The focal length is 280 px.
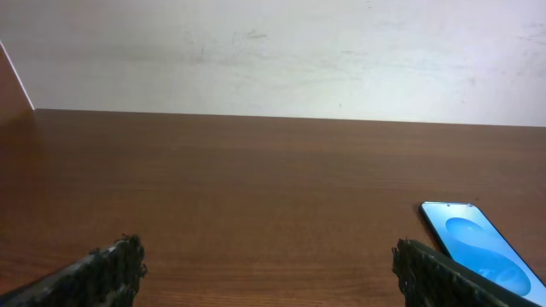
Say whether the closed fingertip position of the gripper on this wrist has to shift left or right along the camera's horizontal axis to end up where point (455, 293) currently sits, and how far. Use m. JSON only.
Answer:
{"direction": "right", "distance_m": 0.047}

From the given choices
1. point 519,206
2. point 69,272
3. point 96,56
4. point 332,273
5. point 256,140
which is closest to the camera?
point 69,272

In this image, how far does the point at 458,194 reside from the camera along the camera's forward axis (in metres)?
0.401

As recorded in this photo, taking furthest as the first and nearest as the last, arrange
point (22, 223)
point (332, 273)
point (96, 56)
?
point (96, 56) > point (22, 223) > point (332, 273)

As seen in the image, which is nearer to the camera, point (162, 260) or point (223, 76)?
point (162, 260)

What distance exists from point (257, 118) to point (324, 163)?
221mm

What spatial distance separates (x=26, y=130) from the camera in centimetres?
54.2

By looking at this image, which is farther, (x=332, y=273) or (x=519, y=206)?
(x=519, y=206)

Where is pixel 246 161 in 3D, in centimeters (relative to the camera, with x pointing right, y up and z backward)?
(-4.5, -1.2, -46.5)

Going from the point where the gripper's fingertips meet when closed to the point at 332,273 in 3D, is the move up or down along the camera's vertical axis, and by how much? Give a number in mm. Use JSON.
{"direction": "down", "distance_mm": 89}

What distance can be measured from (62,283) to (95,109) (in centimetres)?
68.8

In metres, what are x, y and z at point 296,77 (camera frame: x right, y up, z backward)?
(0.048, 0.162, -0.584)

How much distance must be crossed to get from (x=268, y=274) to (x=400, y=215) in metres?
0.193

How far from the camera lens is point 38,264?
0.282 m

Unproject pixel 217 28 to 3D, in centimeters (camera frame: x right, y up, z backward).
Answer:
(-10.9, 24.6, -53.9)

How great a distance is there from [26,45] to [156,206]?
50.7 cm

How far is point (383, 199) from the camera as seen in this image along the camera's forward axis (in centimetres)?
38.9

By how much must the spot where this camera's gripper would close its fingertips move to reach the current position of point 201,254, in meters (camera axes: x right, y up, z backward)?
(-0.077, -0.075, -0.204)

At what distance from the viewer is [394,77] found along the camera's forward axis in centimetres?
57.6

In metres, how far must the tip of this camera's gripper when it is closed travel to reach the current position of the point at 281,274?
0.206

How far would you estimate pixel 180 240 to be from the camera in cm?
31.5

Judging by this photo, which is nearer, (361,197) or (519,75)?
(361,197)

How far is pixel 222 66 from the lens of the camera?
0.576m

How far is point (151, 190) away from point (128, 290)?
0.327 metres

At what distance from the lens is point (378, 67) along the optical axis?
56.8cm

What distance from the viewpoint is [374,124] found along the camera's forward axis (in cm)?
60.6

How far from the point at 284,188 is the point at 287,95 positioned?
26.8 cm
